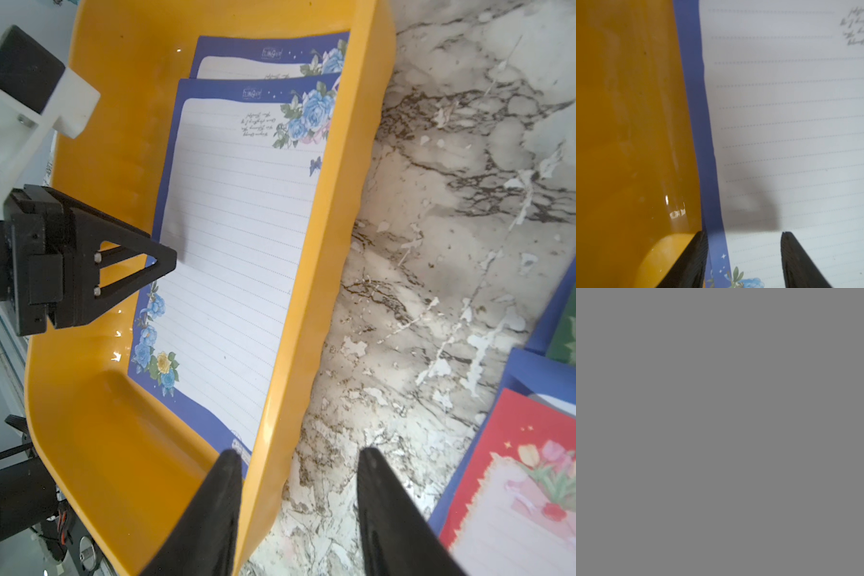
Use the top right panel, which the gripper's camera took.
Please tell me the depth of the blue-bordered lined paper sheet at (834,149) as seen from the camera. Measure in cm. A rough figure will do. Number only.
9

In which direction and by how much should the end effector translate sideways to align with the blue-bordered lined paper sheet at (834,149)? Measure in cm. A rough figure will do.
right 5

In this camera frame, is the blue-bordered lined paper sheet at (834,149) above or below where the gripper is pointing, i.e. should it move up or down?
up

